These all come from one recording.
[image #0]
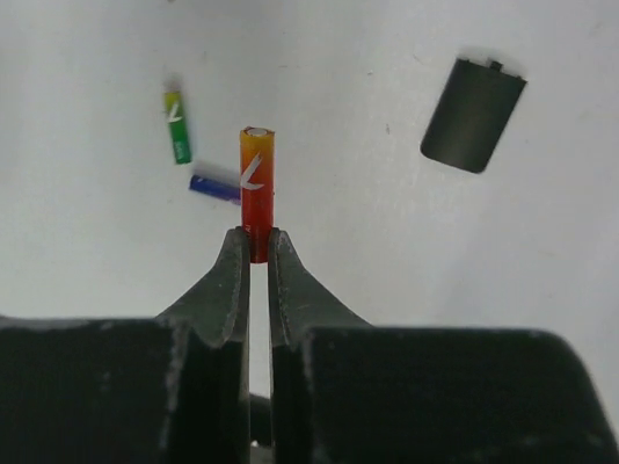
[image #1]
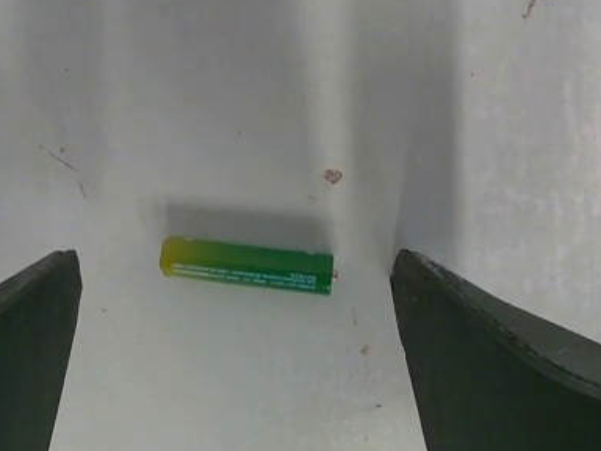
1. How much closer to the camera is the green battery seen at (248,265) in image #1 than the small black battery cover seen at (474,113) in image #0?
4 inches
